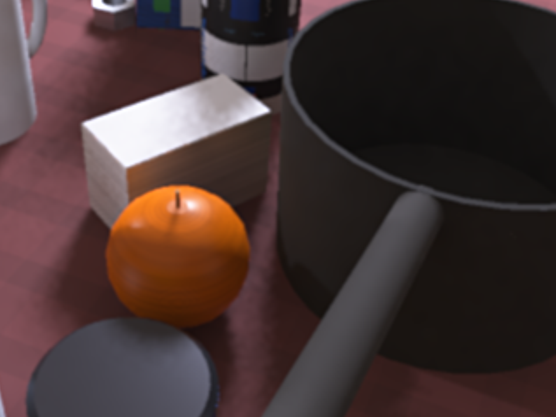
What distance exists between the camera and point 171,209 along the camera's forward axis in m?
0.42

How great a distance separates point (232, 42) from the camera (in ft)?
1.85

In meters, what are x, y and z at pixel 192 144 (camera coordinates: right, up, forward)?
(-0.047, 0.035, 0.475)

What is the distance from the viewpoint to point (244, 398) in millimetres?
424

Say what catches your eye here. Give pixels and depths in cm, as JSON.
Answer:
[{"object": "pot", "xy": [462, 134], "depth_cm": 57.4}, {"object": "block", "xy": [179, 148], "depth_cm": 47.1}]

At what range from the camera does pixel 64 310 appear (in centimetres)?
45.9

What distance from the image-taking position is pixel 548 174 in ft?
1.81

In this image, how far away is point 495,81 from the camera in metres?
0.54

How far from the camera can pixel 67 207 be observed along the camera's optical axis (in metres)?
0.52

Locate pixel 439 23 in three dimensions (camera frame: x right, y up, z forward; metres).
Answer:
(0.098, 0.113, 0.527)

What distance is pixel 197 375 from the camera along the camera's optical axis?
1.276 ft
